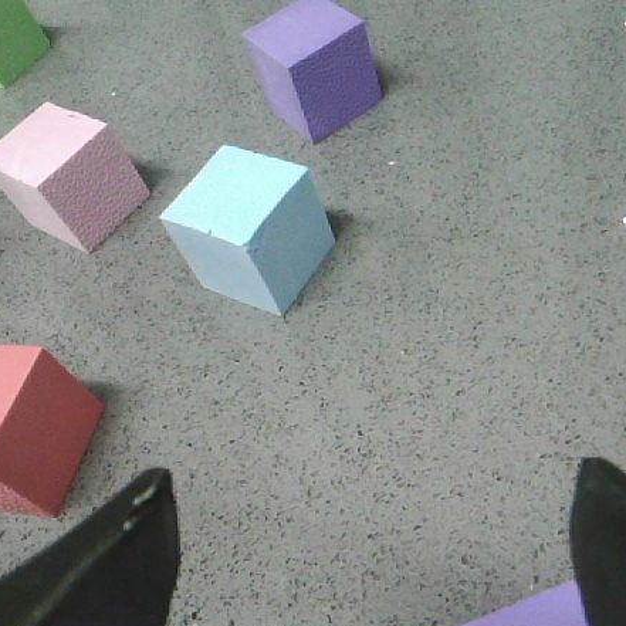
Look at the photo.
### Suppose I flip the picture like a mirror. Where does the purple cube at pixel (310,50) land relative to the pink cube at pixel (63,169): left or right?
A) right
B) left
B

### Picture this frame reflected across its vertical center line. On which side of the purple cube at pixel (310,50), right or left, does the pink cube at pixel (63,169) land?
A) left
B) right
B

